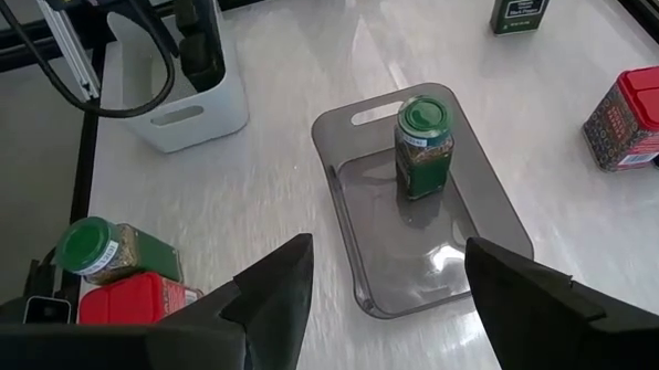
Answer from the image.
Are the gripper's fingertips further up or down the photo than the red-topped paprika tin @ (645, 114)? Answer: Down
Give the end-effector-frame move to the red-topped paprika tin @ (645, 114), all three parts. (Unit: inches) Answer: 9.4 inches right / 0.3 inches up / 8.4 inches forward
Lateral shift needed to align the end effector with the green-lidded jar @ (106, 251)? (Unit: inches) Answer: 8.1 inches left
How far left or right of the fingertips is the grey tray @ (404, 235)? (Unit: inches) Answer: 1.6 inches right
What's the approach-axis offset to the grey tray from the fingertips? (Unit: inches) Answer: 9.1 inches
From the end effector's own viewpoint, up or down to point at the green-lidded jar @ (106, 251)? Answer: Down
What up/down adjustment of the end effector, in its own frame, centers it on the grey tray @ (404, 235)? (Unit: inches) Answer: 4.6 inches down
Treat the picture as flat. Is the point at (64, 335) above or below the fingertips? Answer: Below
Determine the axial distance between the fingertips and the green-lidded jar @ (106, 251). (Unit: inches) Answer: 5.9 inches
